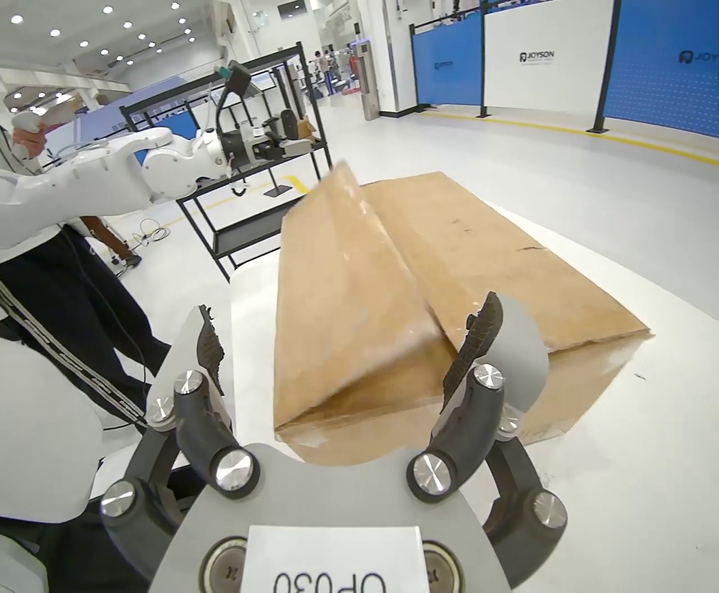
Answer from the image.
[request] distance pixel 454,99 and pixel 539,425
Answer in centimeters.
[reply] That's roughly 460.2 cm.
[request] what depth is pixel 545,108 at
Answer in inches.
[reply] Close to 101.9 in.
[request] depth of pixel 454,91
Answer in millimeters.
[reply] Its depth is about 3569 mm.
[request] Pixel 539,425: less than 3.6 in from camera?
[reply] No
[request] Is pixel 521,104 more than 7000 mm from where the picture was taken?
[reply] No
